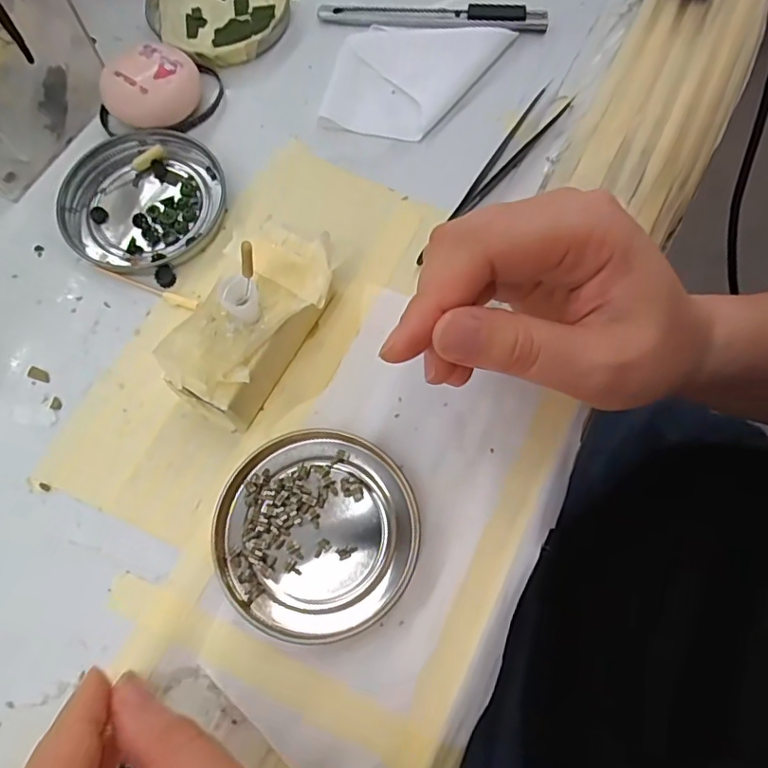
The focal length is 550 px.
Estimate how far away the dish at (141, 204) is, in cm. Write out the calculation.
Edges: (56, 202), (226, 202)
Actual size ≈ 8.4 cm
Size in the image = 226 - 56 = 170 px
Depth = focal length * actual size / size in the image = 550 * 8.4 / 170 = 27.2 cm
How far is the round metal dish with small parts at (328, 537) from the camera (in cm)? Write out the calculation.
Edges: (315, 429), (315, 644)
Actual size ≈ 8.6 cm
Size in the image = 644 - 429 = 215 px
Depth = focal length * actual size / size in the image = 550 * 8.6 / 215 = 22.0 cm
